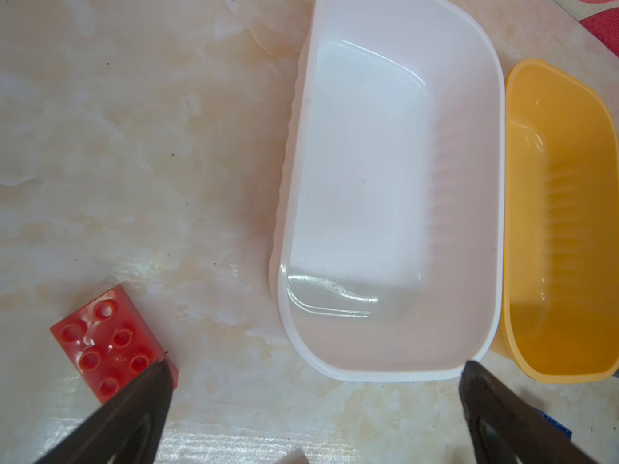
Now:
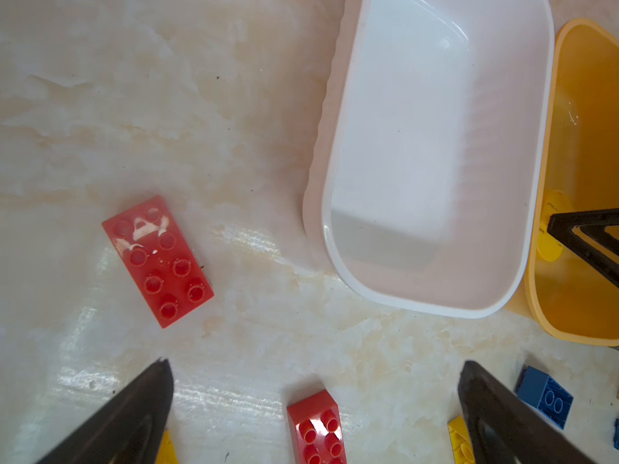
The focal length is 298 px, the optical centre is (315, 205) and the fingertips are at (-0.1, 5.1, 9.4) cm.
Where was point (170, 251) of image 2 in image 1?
[126, 348]
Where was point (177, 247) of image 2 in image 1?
[134, 342]
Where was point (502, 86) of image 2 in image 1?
[461, 127]
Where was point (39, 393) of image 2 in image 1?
out of view
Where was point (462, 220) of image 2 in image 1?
[437, 264]
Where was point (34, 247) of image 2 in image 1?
out of view
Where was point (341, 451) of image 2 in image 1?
out of view
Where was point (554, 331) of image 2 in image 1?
[537, 375]
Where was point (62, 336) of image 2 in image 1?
[14, 452]
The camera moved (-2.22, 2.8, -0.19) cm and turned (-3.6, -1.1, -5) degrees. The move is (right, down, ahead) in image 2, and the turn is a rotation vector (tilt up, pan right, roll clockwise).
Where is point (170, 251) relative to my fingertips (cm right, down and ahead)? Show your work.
In image 1: (126, 348)
Lens distortion: small, but non-square pixels can throw off triangulation
Depth ≈ 17.1 cm
Right of the camera = (x − centre x) × depth ÷ focal length = (170 − 315) × 17.1 ÷ 298 = -8.3 cm
Down from the camera = (y − centre y) × depth ÷ focal length = (251 − 205) × 17.1 ÷ 298 = 2.6 cm
From the fingertips = (right, down, depth) − fingertips = (-8.3, 2.6, 17.1) − (-0.1, 5.1, 9.4) = (-8.2, -2.5, 7.7) cm
Would the fingertips close on that exact spot? no
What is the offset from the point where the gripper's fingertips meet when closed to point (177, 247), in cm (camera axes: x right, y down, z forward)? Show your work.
In image 1: (134, 342)
Lens distortion: small, but non-square pixels can throw off triangulation
Depth ≈ 17.2 cm
Right of the camera = (x − centre x) × depth ÷ focal length = (177 − 315) × 17.2 ÷ 298 = -8.0 cm
Down from the camera = (y − centre y) × depth ÷ focal length = (247 − 205) × 17.2 ÷ 298 = 2.4 cm
From the fingertips = (right, down, depth) − fingertips = (-8.0, 2.4, 17.2) − (-0.1, 5.1, 9.4) = (-7.9, -2.7, 7.8) cm
Would the fingertips close on that exact spot? no
